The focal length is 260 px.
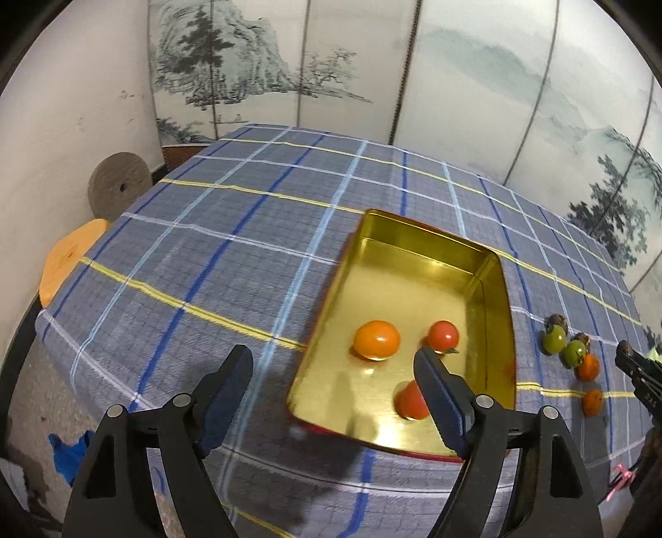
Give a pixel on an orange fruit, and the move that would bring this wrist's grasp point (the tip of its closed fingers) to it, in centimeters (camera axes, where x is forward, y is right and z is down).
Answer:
[376,339], offset (6.7, 3.6, 1.3)

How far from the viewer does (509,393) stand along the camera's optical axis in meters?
0.161

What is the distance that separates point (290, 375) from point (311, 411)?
0.036 m

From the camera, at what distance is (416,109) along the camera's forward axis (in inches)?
28.42

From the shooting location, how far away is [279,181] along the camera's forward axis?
39.7 centimetres

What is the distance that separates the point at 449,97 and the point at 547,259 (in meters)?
0.658

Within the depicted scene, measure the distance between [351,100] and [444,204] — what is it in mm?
718

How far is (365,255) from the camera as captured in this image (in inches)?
11.81

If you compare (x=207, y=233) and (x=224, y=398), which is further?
(x=207, y=233)

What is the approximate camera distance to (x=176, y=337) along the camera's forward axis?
207mm

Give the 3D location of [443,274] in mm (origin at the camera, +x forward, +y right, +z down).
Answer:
(295, 139, -7)

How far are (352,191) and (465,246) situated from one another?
205mm

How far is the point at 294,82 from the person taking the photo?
2.914 ft

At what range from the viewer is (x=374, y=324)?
20.6cm

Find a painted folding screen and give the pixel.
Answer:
[372, 62]

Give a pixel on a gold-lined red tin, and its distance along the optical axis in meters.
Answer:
(492, 314), 0.242 meters

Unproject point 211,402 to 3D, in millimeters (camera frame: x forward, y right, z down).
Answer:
(69, -39, 40)

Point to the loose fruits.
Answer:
(572, 352)

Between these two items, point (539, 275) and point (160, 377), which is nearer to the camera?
point (160, 377)

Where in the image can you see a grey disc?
(118,184)

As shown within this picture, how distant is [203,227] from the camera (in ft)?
1.009

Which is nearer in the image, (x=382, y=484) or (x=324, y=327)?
(x=382, y=484)
